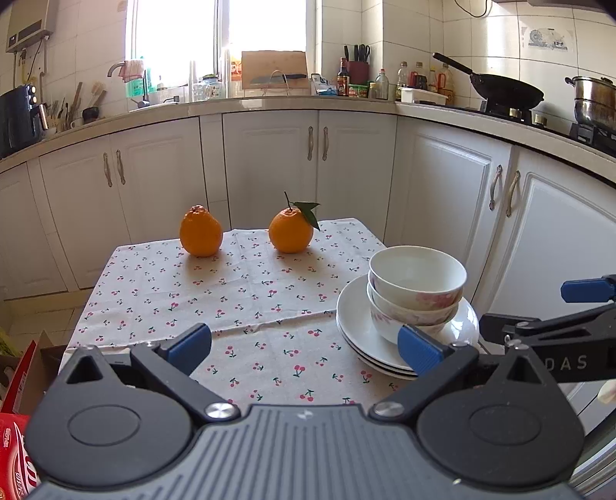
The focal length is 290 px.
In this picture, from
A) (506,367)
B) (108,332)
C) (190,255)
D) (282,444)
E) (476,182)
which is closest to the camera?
(282,444)

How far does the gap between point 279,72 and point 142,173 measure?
2.851ft

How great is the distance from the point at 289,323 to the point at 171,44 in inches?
64.97

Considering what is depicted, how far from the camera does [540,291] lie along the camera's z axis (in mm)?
604

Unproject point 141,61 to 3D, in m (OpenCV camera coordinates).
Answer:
(-0.790, -0.955, 0.974)

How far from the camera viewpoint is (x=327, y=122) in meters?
1.071

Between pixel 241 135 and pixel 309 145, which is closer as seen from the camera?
pixel 241 135

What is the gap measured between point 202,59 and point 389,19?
1036mm

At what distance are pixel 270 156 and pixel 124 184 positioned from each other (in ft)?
2.010

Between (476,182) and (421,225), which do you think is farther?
(421,225)

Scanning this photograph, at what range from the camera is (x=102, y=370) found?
0.064 meters

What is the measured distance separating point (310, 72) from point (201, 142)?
860 mm

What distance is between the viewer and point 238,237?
578 millimetres

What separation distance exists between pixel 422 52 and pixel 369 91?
0.412 metres

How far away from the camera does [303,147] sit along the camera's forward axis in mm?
1107

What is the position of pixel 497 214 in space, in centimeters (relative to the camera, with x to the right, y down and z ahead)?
(58.7, -13.4, 72.3)

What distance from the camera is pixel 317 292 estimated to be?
43.5 centimetres

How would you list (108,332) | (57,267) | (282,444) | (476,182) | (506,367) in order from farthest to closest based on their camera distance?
(57,267), (476,182), (108,332), (506,367), (282,444)

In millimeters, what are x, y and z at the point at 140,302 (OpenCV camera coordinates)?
(-256, 68, 392)

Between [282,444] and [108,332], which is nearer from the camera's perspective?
[282,444]

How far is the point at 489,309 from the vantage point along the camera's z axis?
2.689ft

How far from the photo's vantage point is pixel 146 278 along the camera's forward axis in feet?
1.460

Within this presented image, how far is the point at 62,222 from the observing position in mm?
918
